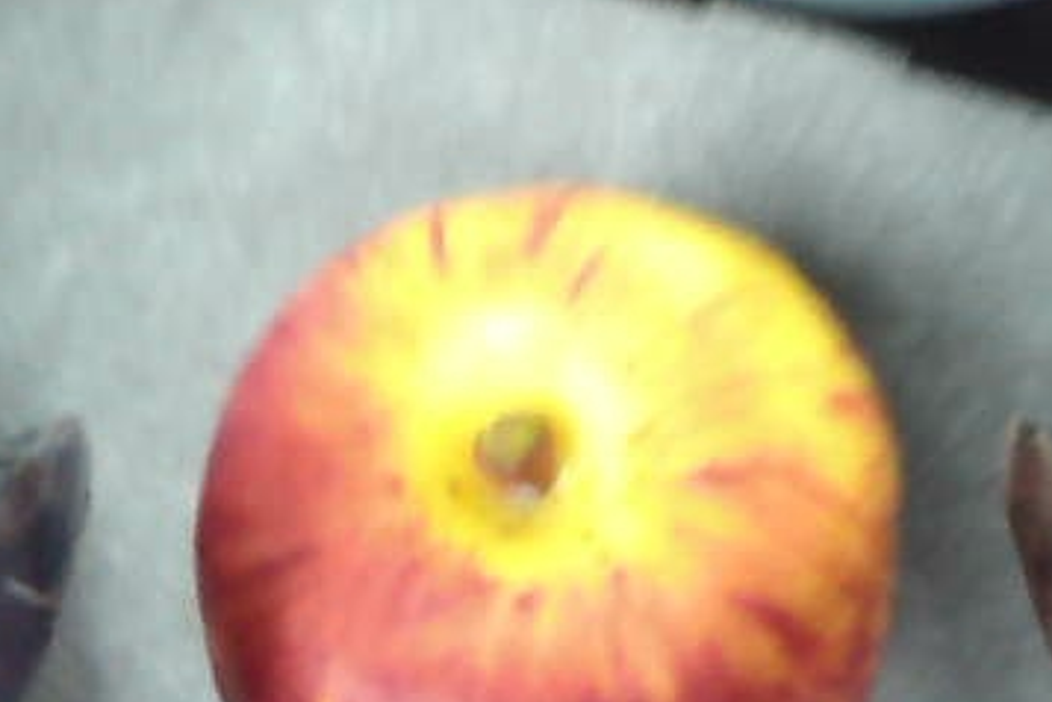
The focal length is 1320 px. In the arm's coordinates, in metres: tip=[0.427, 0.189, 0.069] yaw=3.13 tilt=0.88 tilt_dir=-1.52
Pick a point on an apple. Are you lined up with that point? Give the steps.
Apple: at (549, 523)
Spot straight below the gripper: (555, 450)
Gap right in the image: about 0.000 m
Gap up in the image: about -0.011 m
Image right, in the arm's axes = (cos(yaw), sin(yaw)) = (cos(3.13), sin(3.13)) = (-1.000, 0.012)
Image up, in the arm's axes = (-sin(yaw), cos(yaw)) = (-0.012, -1.000)
Move = gap right * image right + gap up * image up = 0.000 * (-1.000, 0.012) + (-0.011) * (-0.012, -1.000) = (0.000, 0.011) m
Target = tip + move = (0.427, 0.189) + (0.000, 0.011) = (0.427, 0.200) m
Distance to move = sqrt(0.000^2 + 0.011^2) = 0.011 m
Lined up (within 0.02 m)? 0.011 < 0.02, so yes
